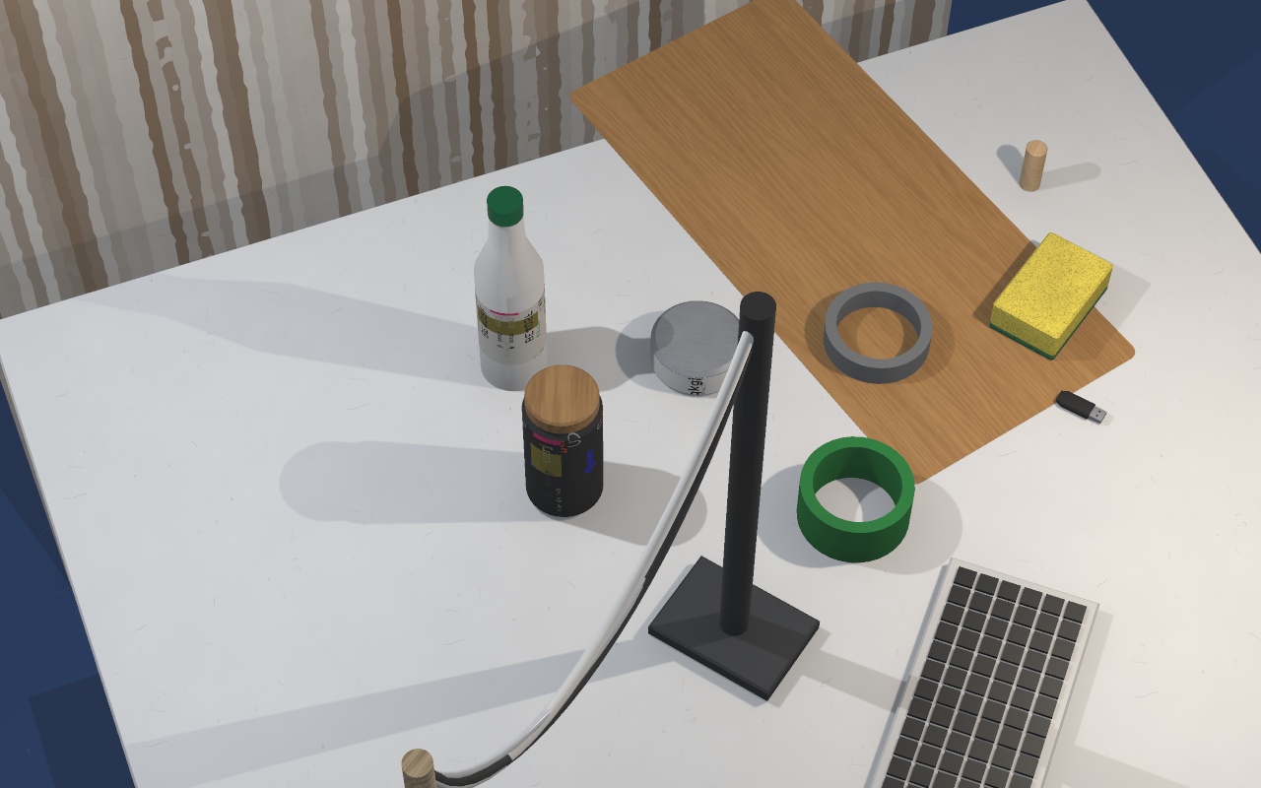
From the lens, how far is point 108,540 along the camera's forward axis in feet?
7.151

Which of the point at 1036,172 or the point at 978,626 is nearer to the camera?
the point at 978,626

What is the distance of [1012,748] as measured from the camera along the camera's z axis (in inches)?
80.77

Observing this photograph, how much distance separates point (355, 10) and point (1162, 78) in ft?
4.942

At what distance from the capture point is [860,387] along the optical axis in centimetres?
227.5

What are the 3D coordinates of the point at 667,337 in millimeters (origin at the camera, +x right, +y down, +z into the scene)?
(33, -50, 2263)

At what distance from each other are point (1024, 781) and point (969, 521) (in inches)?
10.13

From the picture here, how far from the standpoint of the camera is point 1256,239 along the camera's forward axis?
347.5cm

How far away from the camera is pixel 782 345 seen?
7.553 ft

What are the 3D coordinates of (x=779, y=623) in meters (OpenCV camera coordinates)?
(0.124, 0.191, 2.118)

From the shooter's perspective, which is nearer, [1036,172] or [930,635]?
[930,635]

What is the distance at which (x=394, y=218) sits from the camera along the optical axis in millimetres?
2385

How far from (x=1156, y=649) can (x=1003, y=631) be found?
0.130m

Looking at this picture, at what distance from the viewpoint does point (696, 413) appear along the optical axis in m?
2.259

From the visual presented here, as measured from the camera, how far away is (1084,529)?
7.187 feet

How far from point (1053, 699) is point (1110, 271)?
44.1 centimetres

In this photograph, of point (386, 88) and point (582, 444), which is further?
point (386, 88)
